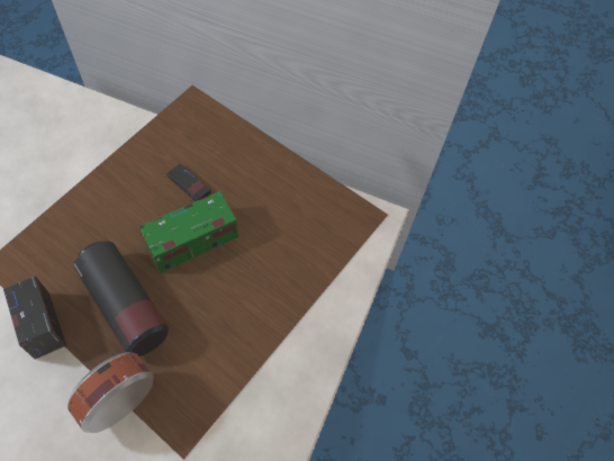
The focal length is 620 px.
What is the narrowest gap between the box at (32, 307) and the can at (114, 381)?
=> Approximately 3.0 in
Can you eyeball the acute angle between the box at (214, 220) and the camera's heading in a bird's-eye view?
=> Approximately 56 degrees
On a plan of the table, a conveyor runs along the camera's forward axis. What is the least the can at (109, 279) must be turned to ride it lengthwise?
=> Approximately 42 degrees
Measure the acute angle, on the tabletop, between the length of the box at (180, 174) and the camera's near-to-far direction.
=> Approximately 52 degrees
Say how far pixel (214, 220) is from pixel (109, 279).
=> Approximately 5.4 in
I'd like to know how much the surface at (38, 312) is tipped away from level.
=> Approximately 1 degree
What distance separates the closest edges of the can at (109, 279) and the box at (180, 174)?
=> Approximately 4.6 in
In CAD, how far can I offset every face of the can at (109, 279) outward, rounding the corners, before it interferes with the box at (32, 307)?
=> Approximately 1.5 in
